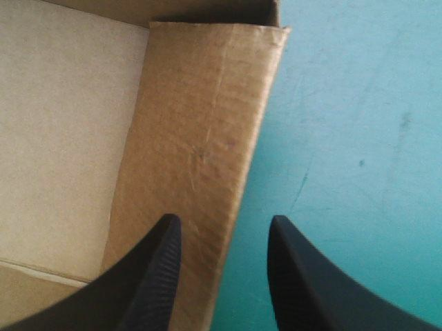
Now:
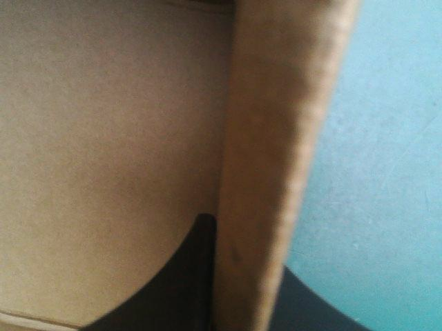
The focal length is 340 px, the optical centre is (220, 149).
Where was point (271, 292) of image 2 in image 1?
on the gripper
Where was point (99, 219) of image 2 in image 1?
out of view
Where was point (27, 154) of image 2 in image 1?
out of view
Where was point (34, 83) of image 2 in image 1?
out of view
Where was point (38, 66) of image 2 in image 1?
out of view
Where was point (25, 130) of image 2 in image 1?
out of view
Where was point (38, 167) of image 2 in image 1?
out of view
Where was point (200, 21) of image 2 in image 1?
out of view
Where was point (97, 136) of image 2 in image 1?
out of view
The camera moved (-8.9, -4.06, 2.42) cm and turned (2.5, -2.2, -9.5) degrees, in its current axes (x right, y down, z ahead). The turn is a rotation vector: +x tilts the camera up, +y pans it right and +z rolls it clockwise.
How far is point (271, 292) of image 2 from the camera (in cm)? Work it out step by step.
In image 1: it moves with the camera, so can't triangulate
Depth by eye ≈ 7.4 cm
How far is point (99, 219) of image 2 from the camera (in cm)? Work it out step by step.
In image 1: out of view, so can't triangulate
Depth by eye ≈ 17.9 cm
